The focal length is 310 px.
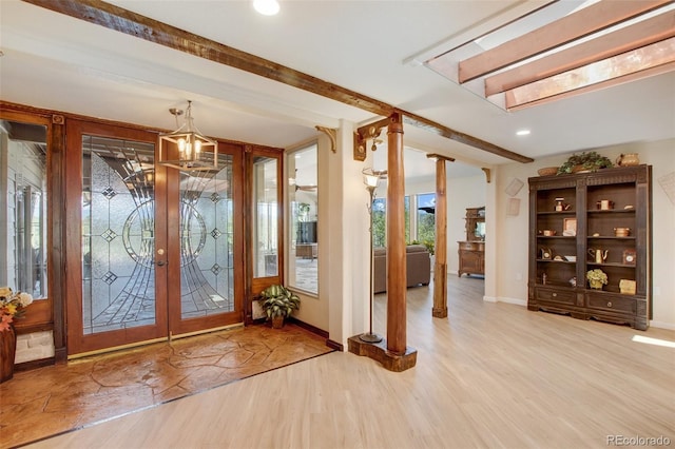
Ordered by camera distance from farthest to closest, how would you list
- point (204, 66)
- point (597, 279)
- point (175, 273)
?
point (597, 279) > point (175, 273) > point (204, 66)

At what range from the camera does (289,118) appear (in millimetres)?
3232

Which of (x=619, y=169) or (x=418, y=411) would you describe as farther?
(x=619, y=169)

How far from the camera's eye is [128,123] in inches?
139

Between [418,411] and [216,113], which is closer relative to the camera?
[418,411]

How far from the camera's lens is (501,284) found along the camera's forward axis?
19.2 ft

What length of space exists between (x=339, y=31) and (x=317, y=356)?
300 cm

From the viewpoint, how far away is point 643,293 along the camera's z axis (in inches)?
167

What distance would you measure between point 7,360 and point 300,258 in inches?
123

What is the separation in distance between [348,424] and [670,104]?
4.30 m

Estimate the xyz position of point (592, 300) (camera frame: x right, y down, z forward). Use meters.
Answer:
(3.82, 1.15, 4.63)

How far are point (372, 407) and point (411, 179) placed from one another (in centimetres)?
760

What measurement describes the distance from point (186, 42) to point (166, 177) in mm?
2248

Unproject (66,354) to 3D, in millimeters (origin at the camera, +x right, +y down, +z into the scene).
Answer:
(-2816, 1356, 3217)

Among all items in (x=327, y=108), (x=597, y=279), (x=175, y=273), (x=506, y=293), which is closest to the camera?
(x=327, y=108)

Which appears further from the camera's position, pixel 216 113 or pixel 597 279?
pixel 597 279

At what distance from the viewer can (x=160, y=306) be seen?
12.3 feet

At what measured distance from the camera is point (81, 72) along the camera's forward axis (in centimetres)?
222

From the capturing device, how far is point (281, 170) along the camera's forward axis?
4.73m

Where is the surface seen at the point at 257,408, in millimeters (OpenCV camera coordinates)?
(-616, 1424, 2391)

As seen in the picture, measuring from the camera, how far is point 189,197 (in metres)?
4.01

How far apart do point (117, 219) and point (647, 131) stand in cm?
656

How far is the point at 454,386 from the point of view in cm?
271
